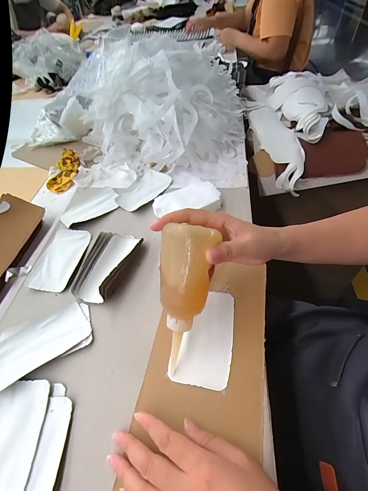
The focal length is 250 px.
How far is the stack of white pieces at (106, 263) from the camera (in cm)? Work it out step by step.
Endpoints: (121, 235), (82, 301)
Actual size ~ 11.9 cm
Size in pixels = sqrt((121 - 82)**2 + (301 - 235)**2) = 77 px
Depth = focal length * actual size / size in pixels = 250 * 11.9 / 77 = 38.6 cm
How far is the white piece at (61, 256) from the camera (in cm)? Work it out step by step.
Endpoints: (75, 229), (42, 291)
Actual size ~ 11.5 cm
Size in pixels = sqrt((75 - 42)**2 + (291 - 229)**2) = 70 px
Depth = focal length * actual size / size in pixels = 250 * 11.5 / 70 = 41.1 cm
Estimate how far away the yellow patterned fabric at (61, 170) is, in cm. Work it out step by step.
Endpoints: (72, 150), (55, 193)
Actual size ~ 10.5 cm
Size in pixels = sqrt((72 - 55)**2 + (193 - 150)**2) = 46 px
Depth = focal length * actual size / size in pixels = 250 * 10.5 / 46 = 57.1 cm
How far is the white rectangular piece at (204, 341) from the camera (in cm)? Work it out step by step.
Endpoints: (214, 291), (195, 386)
Actual size ~ 12.2 cm
Size in pixels = sqrt((214 - 195)**2 + (386 - 291)**2) = 97 px
Depth = focal length * actual size / size in pixels = 250 * 12.2 / 97 = 31.4 cm
